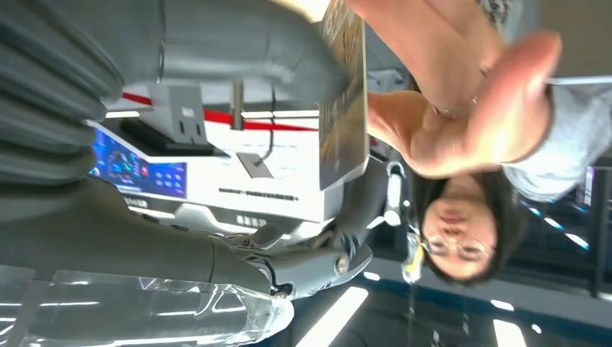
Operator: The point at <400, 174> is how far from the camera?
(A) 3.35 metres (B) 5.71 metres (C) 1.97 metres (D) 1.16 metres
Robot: C
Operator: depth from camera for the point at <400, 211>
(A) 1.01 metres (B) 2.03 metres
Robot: B
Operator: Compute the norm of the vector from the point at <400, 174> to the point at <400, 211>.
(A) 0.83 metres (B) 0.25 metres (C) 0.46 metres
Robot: B
